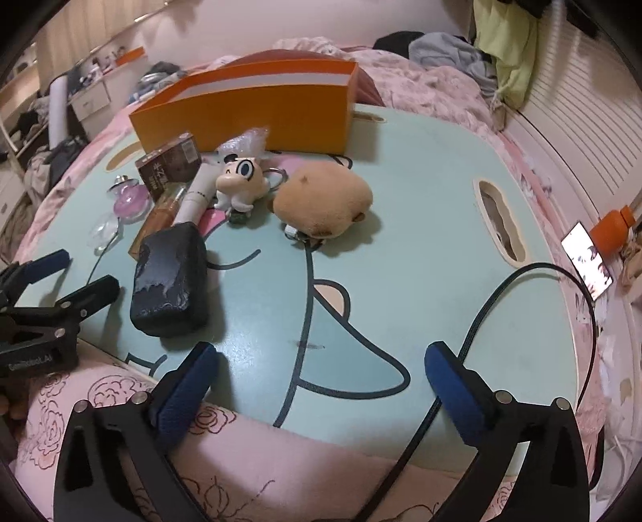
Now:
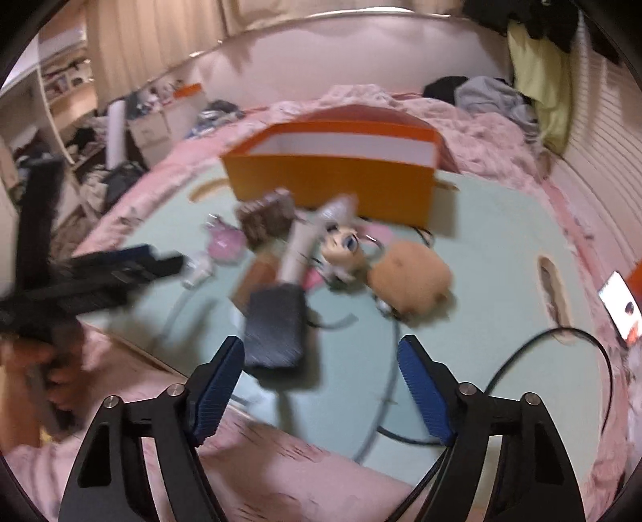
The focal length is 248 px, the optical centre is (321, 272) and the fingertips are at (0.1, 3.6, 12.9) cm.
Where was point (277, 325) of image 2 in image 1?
[165, 269]
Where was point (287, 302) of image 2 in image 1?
[176, 242]
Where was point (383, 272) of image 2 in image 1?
[287, 193]
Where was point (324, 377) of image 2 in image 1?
[227, 326]
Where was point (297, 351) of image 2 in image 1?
[186, 294]
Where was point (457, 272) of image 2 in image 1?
[377, 193]
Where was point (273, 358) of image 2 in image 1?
[160, 306]
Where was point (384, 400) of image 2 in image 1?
[302, 345]
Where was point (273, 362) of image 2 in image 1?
[161, 309]
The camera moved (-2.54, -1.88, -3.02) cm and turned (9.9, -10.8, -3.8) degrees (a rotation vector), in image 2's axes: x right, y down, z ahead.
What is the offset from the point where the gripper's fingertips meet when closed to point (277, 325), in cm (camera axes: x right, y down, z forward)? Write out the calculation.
In image 1: (165, 269)
Lens distortion: too large to triangulate
Depth by eye ≈ 14.2 cm
Right of the camera = (x − centre x) × depth / focal length = (277 − 321) × 14.2 / 248 = -2.5 cm
Down from the camera = (y − centre y) × depth / focal length = (325 − 272) × 14.2 / 248 = 3.0 cm
Offset = (right, down, depth) − fingertips = (-2.5, 3.0, 14.2) − (0.1, 3.6, 12.9) = (-2.6, -0.6, 1.3) cm
Between the fingers? maybe
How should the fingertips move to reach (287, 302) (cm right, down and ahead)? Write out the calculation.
In image 1: (176, 242)
Lens distortion: too large to triangulate
Depth by eye ≈ 15.2 cm
Right of the camera = (x − centre x) × depth / focal length = (287 − 321) × 15.2 / 248 = -2.1 cm
Down from the camera = (y − centre y) × depth / focal length = (302 − 272) × 15.2 / 248 = 1.8 cm
Offset = (right, down, depth) − fingertips = (-2.1, 1.8, 15.2) − (0.1, 3.6, 12.9) = (-2.2, -1.8, 2.3) cm
Between the fingers? no
